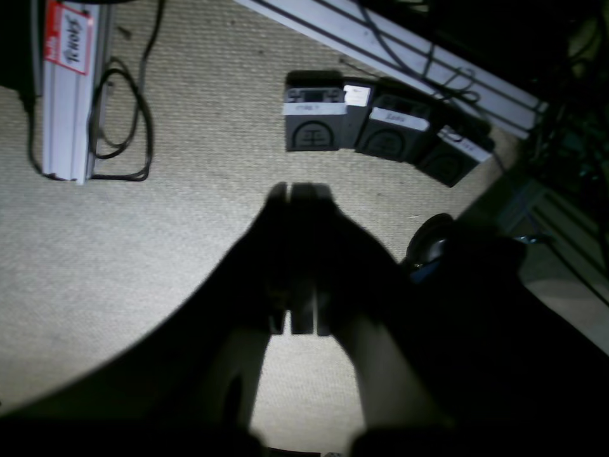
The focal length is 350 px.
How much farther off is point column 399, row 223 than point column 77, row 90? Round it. 19 cm.
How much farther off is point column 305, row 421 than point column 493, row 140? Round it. 60 cm.
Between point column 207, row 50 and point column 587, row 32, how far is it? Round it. 52 cm.
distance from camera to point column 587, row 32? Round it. 46 cm.
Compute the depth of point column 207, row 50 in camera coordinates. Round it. 49 cm.
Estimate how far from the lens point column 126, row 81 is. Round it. 51 cm.
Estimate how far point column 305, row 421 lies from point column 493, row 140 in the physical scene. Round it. 103 cm.
